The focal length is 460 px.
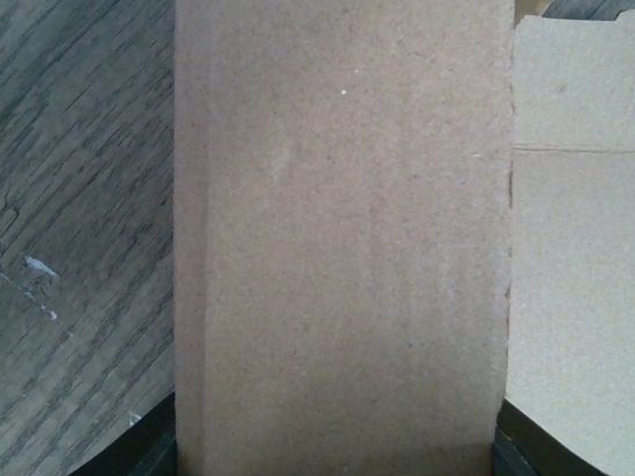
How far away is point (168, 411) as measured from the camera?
7.1 cm

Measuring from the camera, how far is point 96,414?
16.6 centimetres

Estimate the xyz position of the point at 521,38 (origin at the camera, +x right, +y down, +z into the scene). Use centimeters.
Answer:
(7.3, -7.2, 16.0)

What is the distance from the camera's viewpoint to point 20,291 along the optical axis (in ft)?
0.528

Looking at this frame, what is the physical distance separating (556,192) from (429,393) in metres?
0.135

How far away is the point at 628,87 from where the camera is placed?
0.537 ft

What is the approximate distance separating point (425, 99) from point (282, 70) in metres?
0.019

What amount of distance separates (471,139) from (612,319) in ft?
0.506

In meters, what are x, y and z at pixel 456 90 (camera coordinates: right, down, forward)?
(0.018, -0.020, 0.060)

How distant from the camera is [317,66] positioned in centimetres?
6.0

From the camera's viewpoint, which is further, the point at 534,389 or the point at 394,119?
the point at 534,389

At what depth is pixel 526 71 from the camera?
16.1cm

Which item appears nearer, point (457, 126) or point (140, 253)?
point (457, 126)

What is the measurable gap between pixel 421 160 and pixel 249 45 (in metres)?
0.027

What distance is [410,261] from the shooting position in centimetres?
6.0

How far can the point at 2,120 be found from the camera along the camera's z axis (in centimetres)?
15.5

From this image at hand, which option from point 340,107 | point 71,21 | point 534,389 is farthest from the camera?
point 534,389

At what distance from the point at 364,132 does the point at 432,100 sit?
0.010 m

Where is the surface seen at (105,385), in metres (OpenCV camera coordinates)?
(-0.076, 0.053, 0.165)

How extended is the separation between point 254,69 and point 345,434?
0.049 m

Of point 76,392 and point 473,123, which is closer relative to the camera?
point 473,123

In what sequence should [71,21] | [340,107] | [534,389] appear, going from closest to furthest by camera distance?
[340,107], [71,21], [534,389]

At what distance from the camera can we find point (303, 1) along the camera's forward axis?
6.0 cm
